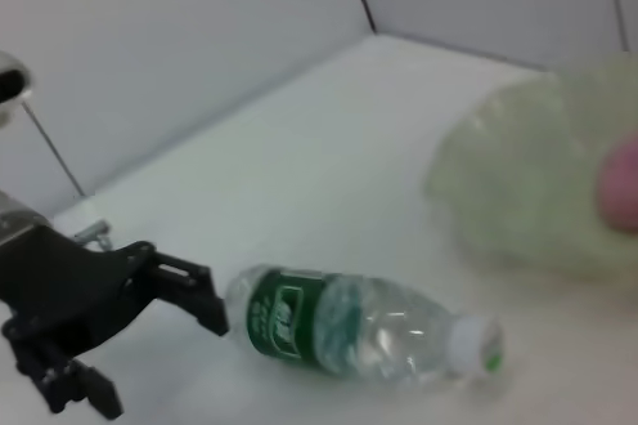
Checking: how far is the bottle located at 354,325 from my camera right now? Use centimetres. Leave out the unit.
44.3
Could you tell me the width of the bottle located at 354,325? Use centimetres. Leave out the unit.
5.9
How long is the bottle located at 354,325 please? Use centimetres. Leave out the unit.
16.0
